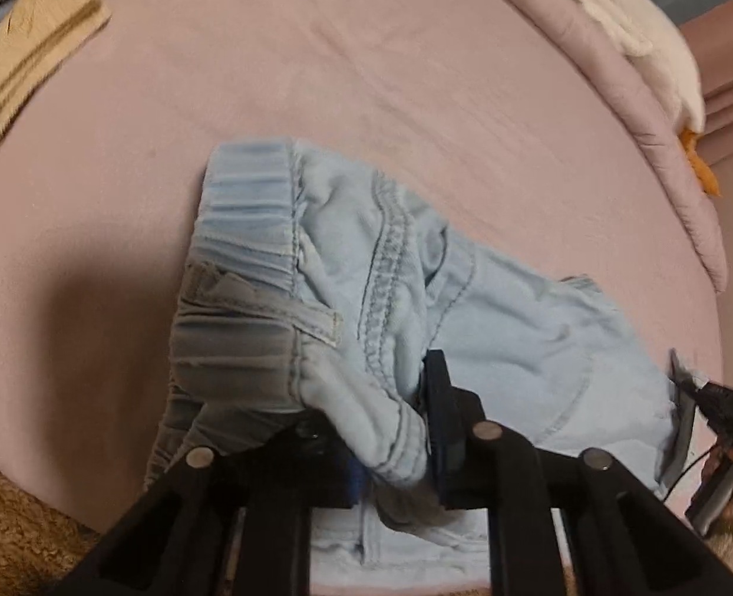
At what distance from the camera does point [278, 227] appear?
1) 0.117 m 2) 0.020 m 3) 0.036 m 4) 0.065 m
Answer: 1
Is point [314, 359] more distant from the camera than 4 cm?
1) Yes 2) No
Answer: 1
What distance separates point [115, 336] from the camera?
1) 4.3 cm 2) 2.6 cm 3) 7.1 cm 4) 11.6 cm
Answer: 4
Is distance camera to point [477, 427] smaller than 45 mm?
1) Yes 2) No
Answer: 2
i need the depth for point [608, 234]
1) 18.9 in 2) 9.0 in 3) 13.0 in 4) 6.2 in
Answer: 3
